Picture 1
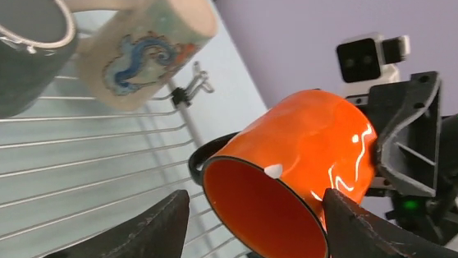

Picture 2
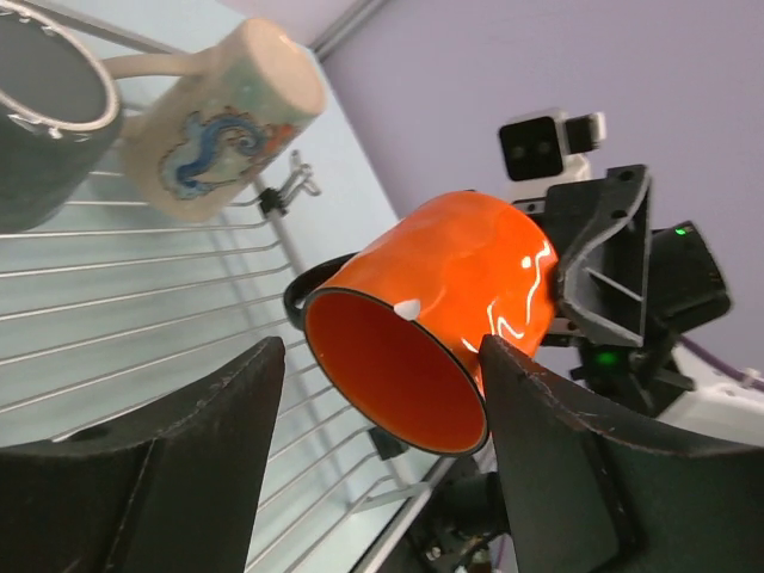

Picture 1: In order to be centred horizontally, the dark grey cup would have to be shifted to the right.
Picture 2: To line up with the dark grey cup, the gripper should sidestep left.
